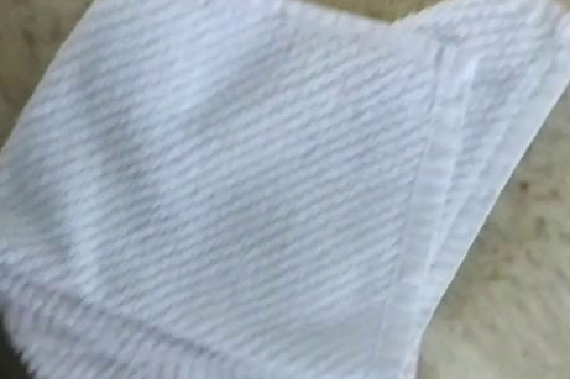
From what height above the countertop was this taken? 34.4 centimeters.
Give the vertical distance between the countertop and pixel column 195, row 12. 2.3 centimeters.
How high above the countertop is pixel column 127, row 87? 2.8 centimeters.
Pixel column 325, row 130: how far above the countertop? 1.6 centimeters.
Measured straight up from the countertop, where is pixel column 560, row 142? 0.0 centimeters.
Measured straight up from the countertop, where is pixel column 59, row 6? 0.0 centimeters.
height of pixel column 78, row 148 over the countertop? 2.4 centimeters.
